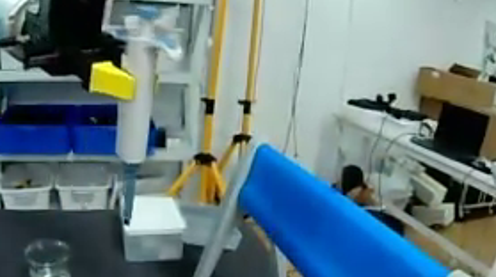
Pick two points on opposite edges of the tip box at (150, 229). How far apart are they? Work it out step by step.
Real span ≈ 10.4 cm
Edge pixels: (123, 229), (185, 229)
Span in pixels = 185 − 123 = 62 px
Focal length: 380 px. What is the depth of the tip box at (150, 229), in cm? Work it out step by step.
Distance from the camera = focal length × real span / span in pixels = 380 × 10.4 / 62 = 63.7 cm
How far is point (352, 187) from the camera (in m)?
1.808
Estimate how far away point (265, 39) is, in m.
2.474
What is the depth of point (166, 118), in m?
2.492
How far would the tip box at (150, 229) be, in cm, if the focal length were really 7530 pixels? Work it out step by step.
Distance from the camera = focal length × real span / span in pixels = 7530 × 10.4 / 62 = 1263.1 cm
